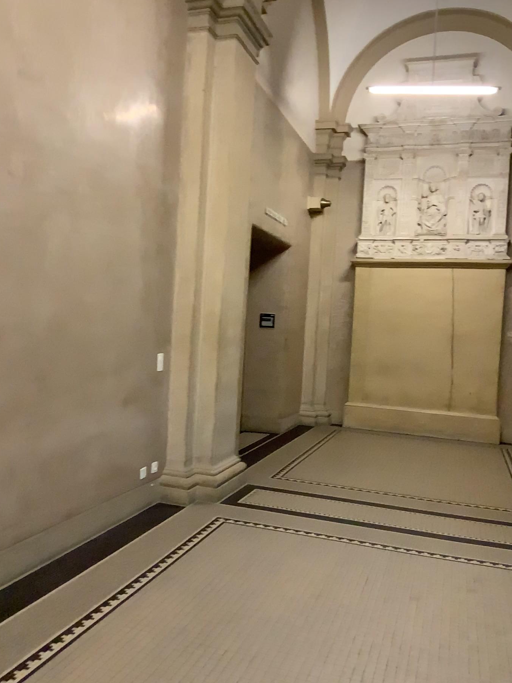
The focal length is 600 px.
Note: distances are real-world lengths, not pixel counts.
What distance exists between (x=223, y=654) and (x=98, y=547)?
58.1 inches

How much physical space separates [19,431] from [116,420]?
3.51 ft

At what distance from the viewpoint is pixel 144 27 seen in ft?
14.6

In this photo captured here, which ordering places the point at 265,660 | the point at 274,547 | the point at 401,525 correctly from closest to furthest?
the point at 265,660 < the point at 274,547 < the point at 401,525

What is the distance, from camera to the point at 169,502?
4879 millimetres

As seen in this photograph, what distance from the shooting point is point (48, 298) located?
353 centimetres

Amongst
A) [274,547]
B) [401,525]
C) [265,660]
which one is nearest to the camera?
[265,660]

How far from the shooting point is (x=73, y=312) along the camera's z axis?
12.4 feet

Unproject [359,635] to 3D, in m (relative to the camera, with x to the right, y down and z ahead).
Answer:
(0.51, 1.44, 2.94)

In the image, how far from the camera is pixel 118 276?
14.1 feet

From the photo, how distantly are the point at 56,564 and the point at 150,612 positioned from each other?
84 centimetres

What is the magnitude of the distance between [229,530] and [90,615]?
4.85 feet

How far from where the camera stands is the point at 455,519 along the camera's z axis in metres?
4.72

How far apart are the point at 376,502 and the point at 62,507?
2533mm

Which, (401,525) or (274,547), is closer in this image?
(274,547)

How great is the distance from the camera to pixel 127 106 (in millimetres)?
4264

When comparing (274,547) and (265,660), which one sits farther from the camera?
(274,547)

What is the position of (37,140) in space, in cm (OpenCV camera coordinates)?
(-121, -111, 334)

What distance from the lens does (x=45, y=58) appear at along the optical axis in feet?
11.0

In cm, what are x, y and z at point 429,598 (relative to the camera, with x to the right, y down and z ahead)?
(98, 145, 339)

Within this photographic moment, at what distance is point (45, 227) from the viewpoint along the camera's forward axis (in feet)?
11.4

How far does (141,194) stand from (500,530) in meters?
3.73
